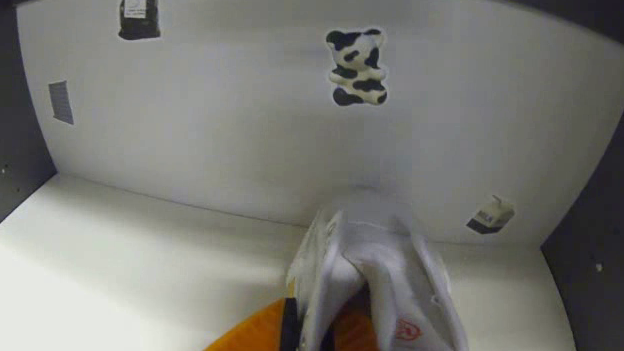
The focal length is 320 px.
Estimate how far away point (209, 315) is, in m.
0.171
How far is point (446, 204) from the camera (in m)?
0.210
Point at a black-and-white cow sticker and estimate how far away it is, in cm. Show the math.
Location: (355, 75)
Edge pixels: (334, 67), (382, 66)
Size in the image = √((382 - 334)² + (67 - 66)²) = 48 px
True size ≈ 2.6 cm
Depth = focal length × true size / size in the image = 320 × 2.6 / 48 = 17.3 cm
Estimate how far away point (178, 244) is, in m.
0.221
